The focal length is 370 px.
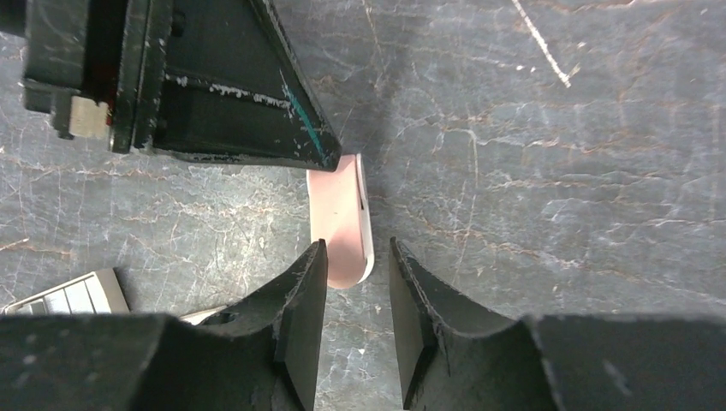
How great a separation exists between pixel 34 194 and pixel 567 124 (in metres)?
0.304

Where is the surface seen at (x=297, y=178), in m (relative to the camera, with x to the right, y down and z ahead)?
(-0.035, -0.016, 0.205)

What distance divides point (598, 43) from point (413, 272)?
0.180m

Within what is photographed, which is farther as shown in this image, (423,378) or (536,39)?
(536,39)

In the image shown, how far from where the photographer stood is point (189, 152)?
4.66 inches

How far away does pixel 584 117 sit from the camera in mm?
195

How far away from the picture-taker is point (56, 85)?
8.4 cm

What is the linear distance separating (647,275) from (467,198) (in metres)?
0.100

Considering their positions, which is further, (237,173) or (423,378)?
(237,173)

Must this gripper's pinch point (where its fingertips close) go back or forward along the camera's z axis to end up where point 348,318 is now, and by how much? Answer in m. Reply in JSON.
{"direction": "forward", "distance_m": 0.049}

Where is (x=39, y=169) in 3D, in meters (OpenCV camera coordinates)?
(-0.189, -0.022, 0.216)

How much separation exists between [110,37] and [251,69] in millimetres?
41

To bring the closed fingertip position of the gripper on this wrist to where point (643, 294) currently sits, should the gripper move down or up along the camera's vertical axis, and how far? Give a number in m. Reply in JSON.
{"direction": "down", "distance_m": 0.028}

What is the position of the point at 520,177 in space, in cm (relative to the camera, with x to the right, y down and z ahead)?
(8.4, -1.5, 19.6)

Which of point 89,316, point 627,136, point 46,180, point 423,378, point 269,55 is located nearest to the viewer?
point 89,316

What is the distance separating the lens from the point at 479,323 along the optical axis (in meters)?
0.071

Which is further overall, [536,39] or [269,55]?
[536,39]

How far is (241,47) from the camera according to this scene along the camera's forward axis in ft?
0.398

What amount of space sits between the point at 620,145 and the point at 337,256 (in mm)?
159

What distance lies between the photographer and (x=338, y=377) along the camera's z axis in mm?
197

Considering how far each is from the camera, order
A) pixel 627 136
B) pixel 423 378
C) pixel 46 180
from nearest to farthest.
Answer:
pixel 423 378 → pixel 627 136 → pixel 46 180

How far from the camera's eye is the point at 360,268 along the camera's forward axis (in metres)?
0.160

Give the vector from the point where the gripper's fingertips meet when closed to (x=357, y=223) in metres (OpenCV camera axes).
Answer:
(0.000, -0.010, 0.014)

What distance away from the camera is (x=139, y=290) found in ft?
0.682

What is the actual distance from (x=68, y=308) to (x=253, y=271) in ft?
0.343

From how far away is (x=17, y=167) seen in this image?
217 millimetres

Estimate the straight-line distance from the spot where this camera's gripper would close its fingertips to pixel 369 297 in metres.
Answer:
0.059
